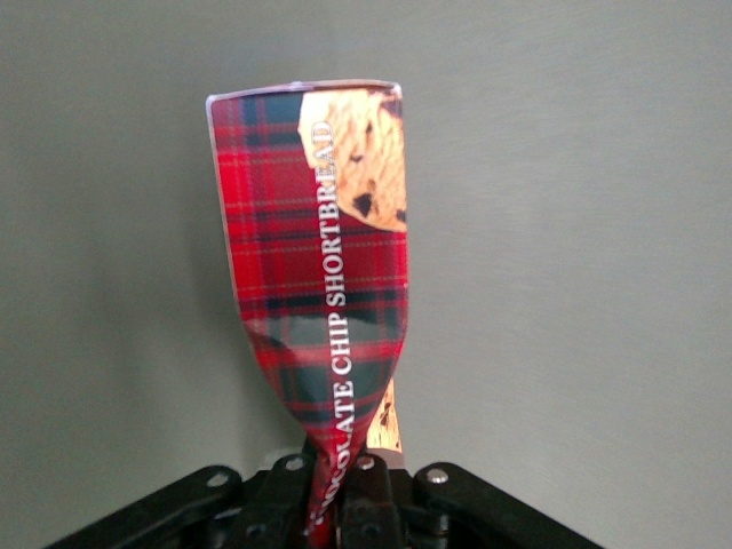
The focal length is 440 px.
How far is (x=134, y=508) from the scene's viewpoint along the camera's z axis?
3.87 inches

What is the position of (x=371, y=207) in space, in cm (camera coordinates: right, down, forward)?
(0.0, -1.6, 10.0)

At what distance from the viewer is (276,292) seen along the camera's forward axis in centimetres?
10.3

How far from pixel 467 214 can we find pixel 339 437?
0.444 ft

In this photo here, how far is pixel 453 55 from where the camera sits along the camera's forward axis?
195 millimetres

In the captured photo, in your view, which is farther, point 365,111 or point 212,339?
point 212,339

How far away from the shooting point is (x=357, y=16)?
0.19m

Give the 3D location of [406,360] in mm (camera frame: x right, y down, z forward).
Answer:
(19, 41, 230)

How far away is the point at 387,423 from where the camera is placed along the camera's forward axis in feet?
0.52

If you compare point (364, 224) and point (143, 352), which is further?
point (143, 352)

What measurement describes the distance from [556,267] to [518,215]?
0.03 metres

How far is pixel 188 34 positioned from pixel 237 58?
2.3 centimetres

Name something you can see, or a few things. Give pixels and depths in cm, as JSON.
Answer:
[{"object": "box", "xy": [326, 262], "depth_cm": 10.2}]

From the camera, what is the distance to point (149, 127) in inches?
8.01

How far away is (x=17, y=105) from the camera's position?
0.20 m

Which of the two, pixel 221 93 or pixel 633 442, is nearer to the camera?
pixel 221 93

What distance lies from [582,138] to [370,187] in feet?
0.49

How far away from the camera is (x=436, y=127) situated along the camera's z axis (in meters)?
0.20
